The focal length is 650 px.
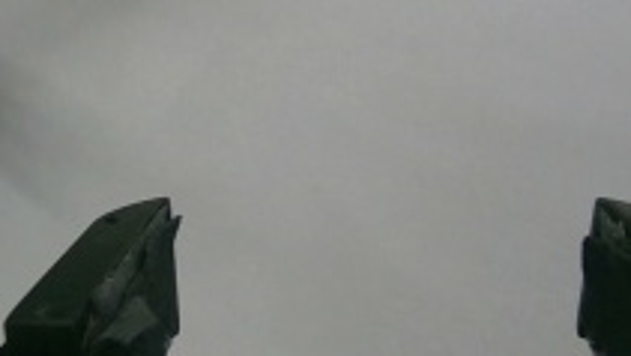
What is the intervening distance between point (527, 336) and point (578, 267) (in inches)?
1.06

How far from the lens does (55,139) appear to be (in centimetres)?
27.7

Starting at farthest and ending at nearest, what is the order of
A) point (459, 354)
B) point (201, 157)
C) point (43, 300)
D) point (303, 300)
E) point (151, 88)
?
point (151, 88) → point (201, 157) → point (303, 300) → point (459, 354) → point (43, 300)

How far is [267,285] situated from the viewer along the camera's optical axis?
0.210 m

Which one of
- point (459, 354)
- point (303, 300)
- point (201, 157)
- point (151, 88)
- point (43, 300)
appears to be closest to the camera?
point (43, 300)

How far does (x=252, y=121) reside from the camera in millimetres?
257

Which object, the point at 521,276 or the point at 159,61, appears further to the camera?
the point at 159,61

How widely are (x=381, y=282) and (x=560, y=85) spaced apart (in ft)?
0.326

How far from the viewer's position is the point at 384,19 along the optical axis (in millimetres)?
277

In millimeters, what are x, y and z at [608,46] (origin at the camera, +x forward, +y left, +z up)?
(241, -108, 48)

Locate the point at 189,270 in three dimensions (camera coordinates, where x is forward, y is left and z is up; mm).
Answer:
(220, 43, -32)

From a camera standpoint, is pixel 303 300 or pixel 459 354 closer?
pixel 459 354

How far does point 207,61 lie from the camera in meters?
0.285

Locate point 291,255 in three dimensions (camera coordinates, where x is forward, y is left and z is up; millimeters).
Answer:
(215, 8, -26)

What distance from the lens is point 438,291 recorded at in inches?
7.70

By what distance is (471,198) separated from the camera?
213mm

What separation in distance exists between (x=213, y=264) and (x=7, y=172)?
111 mm

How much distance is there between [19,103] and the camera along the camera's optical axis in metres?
0.298

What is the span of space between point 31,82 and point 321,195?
6.41 inches

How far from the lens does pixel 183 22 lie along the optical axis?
30.6cm

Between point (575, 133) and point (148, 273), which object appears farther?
point (575, 133)

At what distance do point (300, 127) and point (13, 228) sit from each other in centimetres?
11.7

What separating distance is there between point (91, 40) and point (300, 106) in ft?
0.400
